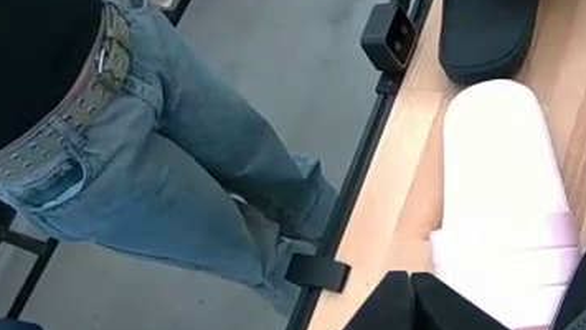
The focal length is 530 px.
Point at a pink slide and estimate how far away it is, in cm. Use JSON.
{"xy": [505, 253], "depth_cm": 34.3}
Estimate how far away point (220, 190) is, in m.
0.93
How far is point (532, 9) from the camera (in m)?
0.44
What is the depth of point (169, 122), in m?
0.83
